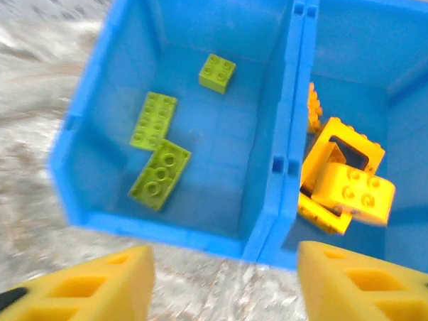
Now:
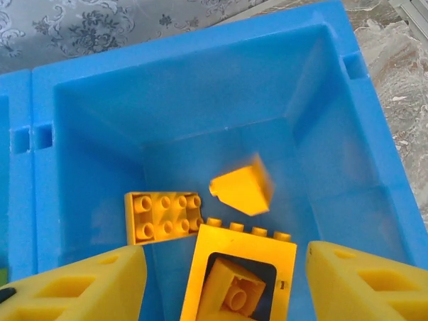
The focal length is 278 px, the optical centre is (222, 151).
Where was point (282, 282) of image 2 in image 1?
[371, 167]
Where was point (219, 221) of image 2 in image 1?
[341, 122]
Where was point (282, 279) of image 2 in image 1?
[371, 165]
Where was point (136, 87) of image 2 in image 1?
[352, 17]
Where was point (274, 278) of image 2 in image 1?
[366, 163]
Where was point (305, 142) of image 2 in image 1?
[404, 103]
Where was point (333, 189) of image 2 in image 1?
[423, 125]
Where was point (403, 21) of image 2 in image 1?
out of view
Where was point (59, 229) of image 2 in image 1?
[315, 56]
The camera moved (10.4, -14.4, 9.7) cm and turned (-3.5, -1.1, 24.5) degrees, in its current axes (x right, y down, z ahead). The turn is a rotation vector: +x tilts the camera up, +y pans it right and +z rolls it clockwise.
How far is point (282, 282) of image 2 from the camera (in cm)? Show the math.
In image 1: (371, 167)
Lens distortion: small
Corrected for the turn = (371, 167) rotated by (3.5, 1.1, -24.5) degrees = (368, 85)
Parallax in y = 85 − 282 = -197 px
Pixels from centre = 85 − 151 = -66 px
Depth = (focal length × move down − pixels from centre × move ahead) ÷ parallax = (278 × (-14.4) − (-66) × 9.7) ÷ (-197) = (-4003.2 − (-640.2)) ÷ (-197) = -3363 ÷ (-197) = 17.1 cm
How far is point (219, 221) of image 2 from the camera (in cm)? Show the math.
In image 1: (341, 122)
Lens distortion: small
Corrected for the turn = (341, 122) rotated by (3.5, 1.1, -24.5) degrees = (322, 56)
Parallax in y = 56 − 221 = -165 px
Pixels from centre = 56 − 151 = -95 px
Depth = (focal length × move down − pixels from centre × move ahead) ÷ parallax = (278 × (-14.4) − (-95) × 9.7) ÷ (-165) = (-4003.2 − (-921.5)) ÷ (-165) = -3081.7 ÷ (-165) = 18.7 cm
